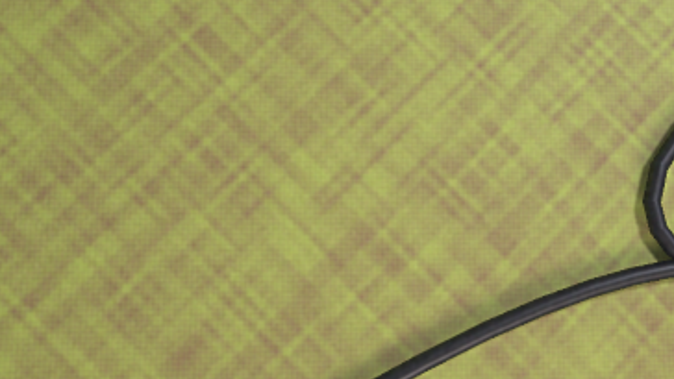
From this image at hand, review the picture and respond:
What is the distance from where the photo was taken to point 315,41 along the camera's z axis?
190 mm

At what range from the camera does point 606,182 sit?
186 mm

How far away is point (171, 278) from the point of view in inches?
7.27

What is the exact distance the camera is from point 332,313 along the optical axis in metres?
0.183

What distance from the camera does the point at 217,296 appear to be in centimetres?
18.4

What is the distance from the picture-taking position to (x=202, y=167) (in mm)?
187
